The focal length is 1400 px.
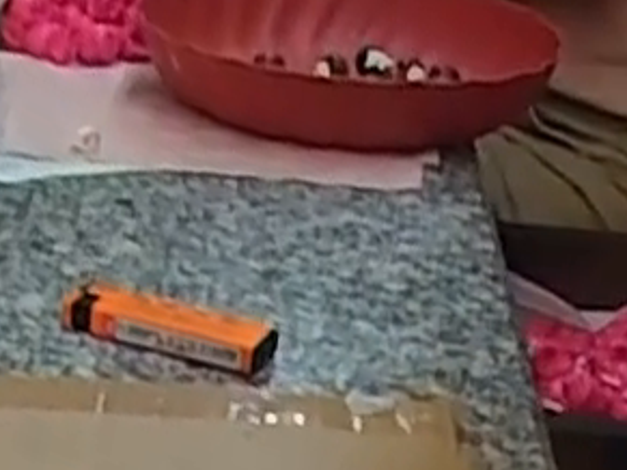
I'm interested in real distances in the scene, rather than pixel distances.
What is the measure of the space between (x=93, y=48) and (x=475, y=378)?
1.337 feet

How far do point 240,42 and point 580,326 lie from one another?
0.333 metres

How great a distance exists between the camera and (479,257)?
2.076 ft

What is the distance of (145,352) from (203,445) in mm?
78

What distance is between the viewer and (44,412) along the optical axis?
1.529ft

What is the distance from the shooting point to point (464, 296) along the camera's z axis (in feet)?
1.950

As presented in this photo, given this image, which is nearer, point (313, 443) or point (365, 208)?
point (313, 443)

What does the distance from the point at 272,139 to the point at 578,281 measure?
14.40 inches

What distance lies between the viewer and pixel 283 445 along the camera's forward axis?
1.499 feet

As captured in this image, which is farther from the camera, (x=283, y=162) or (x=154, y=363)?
(x=283, y=162)

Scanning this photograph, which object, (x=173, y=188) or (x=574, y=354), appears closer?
(x=173, y=188)

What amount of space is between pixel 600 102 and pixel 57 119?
0.540 m

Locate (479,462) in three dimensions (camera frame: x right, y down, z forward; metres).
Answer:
(0.056, 0.077, 0.470)

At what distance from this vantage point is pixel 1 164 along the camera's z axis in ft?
2.243

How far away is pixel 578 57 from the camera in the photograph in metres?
1.113

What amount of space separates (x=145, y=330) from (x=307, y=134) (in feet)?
0.759

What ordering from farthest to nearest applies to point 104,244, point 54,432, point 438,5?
point 438,5
point 104,244
point 54,432

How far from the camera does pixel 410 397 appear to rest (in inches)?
19.37

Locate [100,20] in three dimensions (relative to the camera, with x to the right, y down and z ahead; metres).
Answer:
(-0.128, -0.129, 0.854)

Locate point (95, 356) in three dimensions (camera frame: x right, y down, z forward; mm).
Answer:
(-80, 45, 522)

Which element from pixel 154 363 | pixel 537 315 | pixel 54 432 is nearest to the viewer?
pixel 54 432

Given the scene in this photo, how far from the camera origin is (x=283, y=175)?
0.709m

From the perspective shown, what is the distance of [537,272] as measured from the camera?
1027 mm
